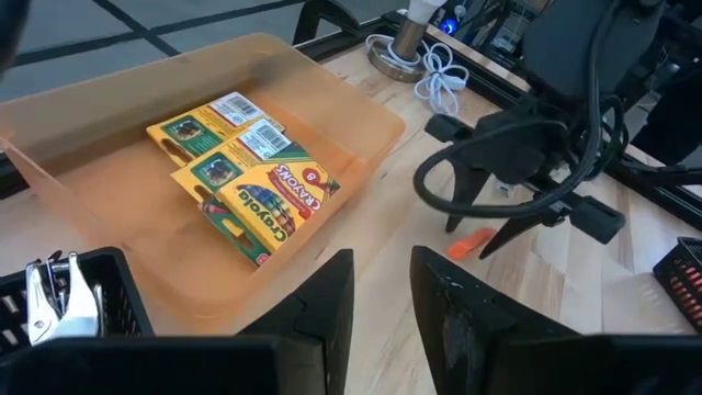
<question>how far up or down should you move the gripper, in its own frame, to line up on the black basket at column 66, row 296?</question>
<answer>Down 43 millimetres.</answer>
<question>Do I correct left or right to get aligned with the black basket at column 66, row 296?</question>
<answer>Left.</answer>
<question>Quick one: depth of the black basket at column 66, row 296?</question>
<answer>165 millimetres.</answer>
